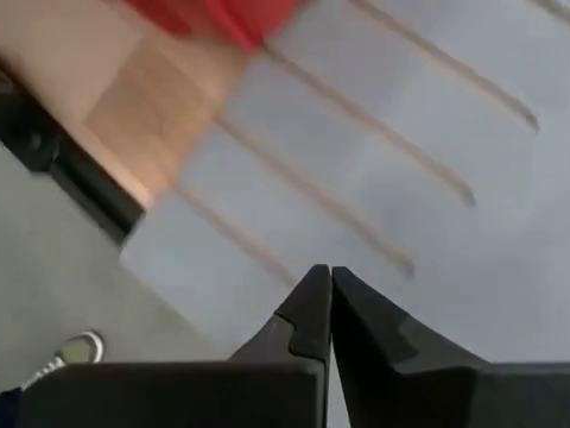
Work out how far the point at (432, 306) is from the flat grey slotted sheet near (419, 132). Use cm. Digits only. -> 6.3
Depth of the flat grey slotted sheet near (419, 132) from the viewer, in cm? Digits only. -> 13.8
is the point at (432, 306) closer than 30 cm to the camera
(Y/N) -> Y
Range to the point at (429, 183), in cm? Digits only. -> 13.7
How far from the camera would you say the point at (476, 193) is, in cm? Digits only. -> 13.4
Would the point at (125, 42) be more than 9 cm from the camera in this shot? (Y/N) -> Y
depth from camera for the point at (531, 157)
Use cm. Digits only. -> 12.9
